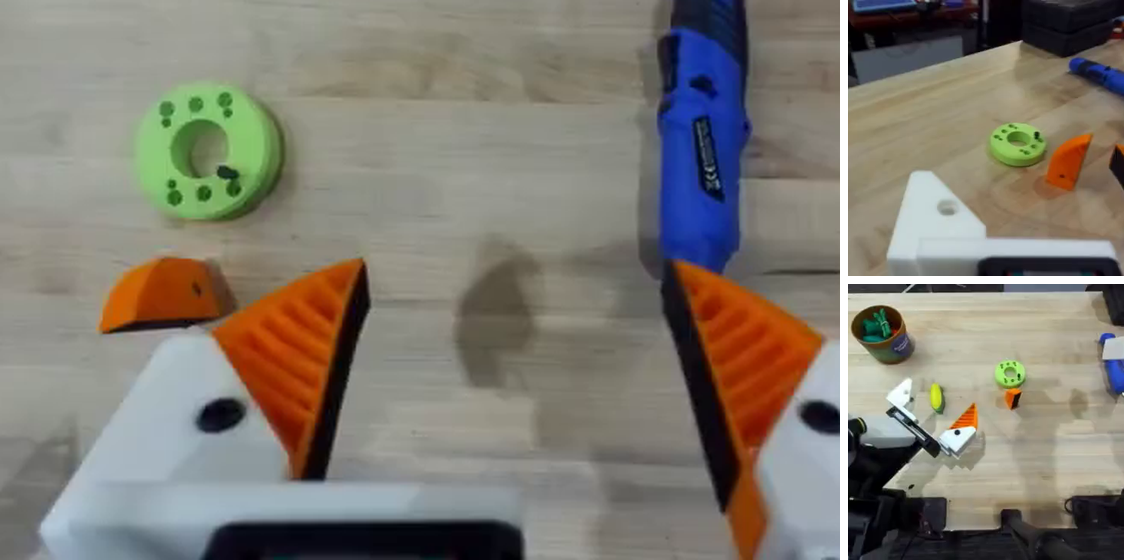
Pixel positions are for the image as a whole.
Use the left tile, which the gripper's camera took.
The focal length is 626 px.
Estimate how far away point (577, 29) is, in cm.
41.4
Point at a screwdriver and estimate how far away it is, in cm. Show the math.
Location: (702, 106)
Endpoints: (659, 109), (746, 109)
Span in the image = 746 - 659 = 87 px
Actual span ≈ 5.1 cm
Depth = focal length * actual span / span in the image = 626 * 5.1 / 87 = 36.7 cm
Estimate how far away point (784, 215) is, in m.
0.400
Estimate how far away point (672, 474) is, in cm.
39.1
